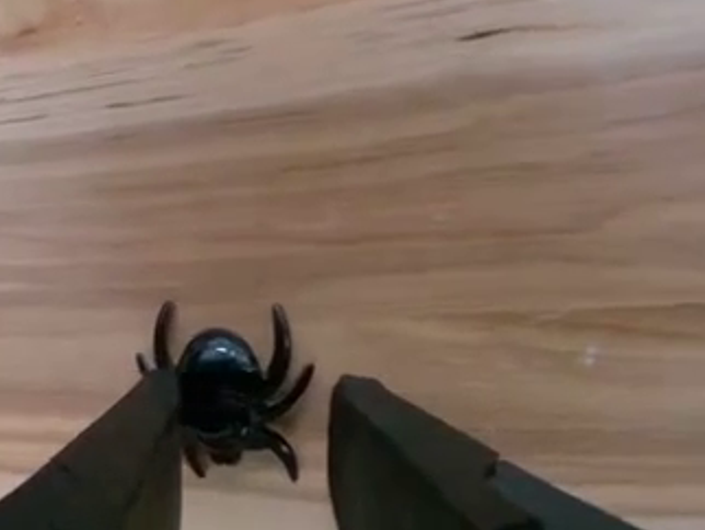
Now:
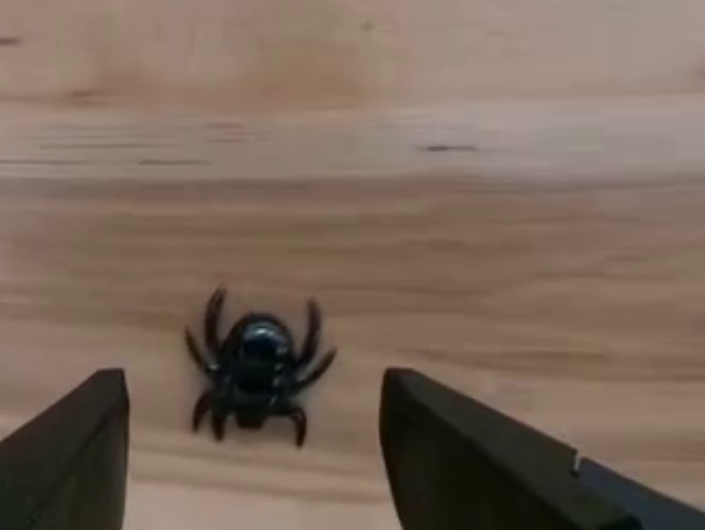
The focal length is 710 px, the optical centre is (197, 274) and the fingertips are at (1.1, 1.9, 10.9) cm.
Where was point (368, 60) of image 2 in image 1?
out of view
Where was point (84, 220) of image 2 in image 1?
[57, 185]
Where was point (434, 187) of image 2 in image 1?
[473, 92]
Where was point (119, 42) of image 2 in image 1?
out of view
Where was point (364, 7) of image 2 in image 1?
out of view
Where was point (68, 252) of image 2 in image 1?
[47, 226]
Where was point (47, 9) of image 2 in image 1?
out of view
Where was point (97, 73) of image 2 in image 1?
[43, 2]
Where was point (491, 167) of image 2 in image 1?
[547, 54]
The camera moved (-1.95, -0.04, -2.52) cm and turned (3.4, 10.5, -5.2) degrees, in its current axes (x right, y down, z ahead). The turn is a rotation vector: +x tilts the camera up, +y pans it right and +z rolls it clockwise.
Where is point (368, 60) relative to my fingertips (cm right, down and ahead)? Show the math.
In image 1: out of view, so can't triangulate
Estimated depth: about 11.5 cm
Right of the camera = (x - centre x) * depth / focal length = (368 - 197) * 11.5 / 710 = 2.8 cm
Down from the camera = (y - centre y) * depth / focal length = (60 - 274) * 11.5 / 710 = -3.5 cm
From the fingertips = (right, down, depth) - fingertips = (2.8, -3.5, 11.5) - (1.1, 1.9, 10.9) = (1.7, -5.4, 0.6) cm
Between the fingers? no
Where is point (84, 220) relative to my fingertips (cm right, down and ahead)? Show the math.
In image 1: (57, 185)
Lens distortion: small
Corrected for the turn = (57, 185) rotated by (-3.4, -10.5, 5.2) degrees = (-76, 205)
Shift in x = -76 - 84 = -160 px
Pixels from centre = -76 - 197 = -273 px
Depth = (focal length * move right - pixels from centre * move ahead) / shift = (710 * (-1.95) - (-273) * (-2.52)) / (-160) = (-1384.5 - 687.96) / (-160) = -2072.46 / (-160) = 13.0 cm
Right of the camera = (x - centre x) * depth / focal length = (84 - 197) * 13.0 / 710 = -2.1 cm
Down from the camera = (y - centre y) * depth / focal length = (220 - 274) * 13.0 / 710 = -1.0 cm
From the fingertips = (right, down, depth) - fingertips = (-2.1, -1.0, 13.0) - (1.1, 1.9, 10.9) = (-3.2, -2.9, 2.1) cm
Between the fingers? no
